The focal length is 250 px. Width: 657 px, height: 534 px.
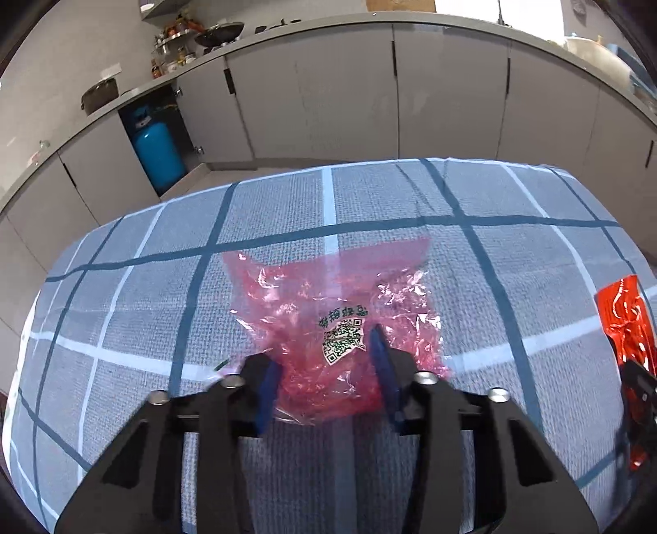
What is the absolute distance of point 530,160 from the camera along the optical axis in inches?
27.81

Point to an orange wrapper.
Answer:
[626, 316]

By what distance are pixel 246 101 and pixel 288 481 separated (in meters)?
1.405

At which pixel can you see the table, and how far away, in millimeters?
[136, 311], 169 millimeters

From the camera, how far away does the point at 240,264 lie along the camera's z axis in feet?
0.595

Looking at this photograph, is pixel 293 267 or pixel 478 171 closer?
pixel 293 267

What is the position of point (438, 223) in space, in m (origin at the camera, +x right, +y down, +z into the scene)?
(0.085, -0.035, 0.176)

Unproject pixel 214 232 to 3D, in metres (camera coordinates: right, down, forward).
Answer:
(-0.102, -0.034, 0.216)

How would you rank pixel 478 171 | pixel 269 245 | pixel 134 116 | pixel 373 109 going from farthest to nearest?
pixel 134 116
pixel 373 109
pixel 478 171
pixel 269 245

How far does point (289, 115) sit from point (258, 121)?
20.0 centimetres

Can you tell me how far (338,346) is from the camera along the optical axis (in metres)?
0.116

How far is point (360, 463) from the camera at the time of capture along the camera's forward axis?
90 mm

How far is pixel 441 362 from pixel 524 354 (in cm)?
5.5

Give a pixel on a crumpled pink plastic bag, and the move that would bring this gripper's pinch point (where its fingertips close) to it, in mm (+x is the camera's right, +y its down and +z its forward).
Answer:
(337, 324), offset (6, -8, -5)

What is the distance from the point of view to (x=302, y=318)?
0.443 ft

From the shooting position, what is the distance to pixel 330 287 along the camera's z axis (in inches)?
5.84

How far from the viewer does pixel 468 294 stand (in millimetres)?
136

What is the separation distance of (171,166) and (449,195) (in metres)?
1.704

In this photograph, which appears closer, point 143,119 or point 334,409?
point 334,409

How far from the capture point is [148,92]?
36.35 inches
